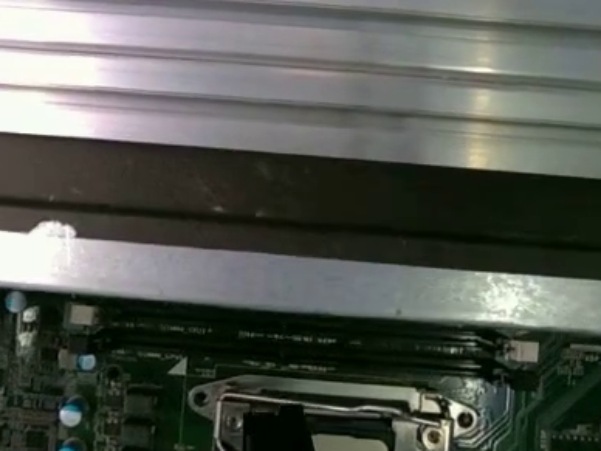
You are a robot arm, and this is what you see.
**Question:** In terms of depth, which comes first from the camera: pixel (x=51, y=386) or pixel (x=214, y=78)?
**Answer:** pixel (x=51, y=386)

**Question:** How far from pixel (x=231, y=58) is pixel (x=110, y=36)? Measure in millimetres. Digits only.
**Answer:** 50

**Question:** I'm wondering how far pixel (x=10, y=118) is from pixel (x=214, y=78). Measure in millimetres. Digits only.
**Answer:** 86

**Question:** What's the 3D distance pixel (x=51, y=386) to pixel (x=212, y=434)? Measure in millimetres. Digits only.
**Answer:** 60

